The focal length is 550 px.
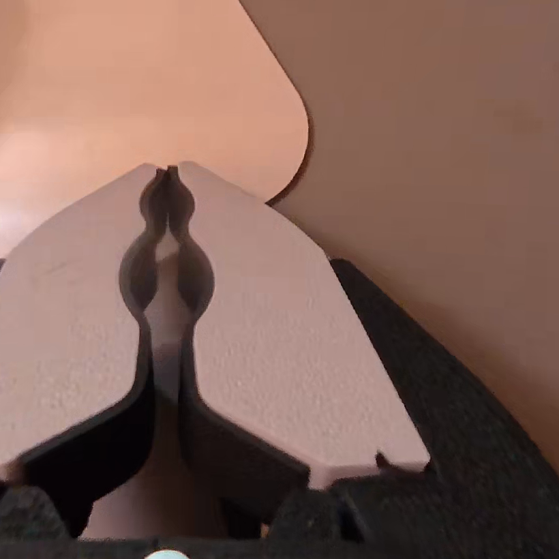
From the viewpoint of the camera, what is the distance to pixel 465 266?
0.484 feet

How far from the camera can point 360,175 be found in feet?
0.483

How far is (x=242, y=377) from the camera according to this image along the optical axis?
77mm

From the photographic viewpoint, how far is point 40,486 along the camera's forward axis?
6.4 cm

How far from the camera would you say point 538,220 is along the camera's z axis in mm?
149

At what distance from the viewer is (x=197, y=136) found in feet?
0.474

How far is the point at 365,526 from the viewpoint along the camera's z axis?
65mm

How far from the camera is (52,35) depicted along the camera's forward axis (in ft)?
0.471

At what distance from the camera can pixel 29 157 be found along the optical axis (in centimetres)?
14.2
